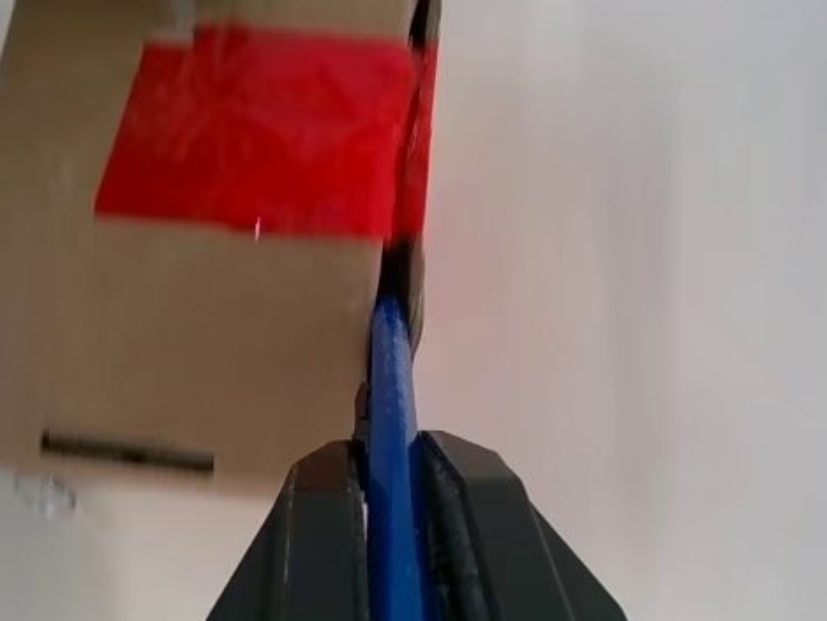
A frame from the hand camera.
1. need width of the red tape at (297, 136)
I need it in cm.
6.0 cm
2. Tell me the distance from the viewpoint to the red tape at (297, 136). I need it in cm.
13.2 cm
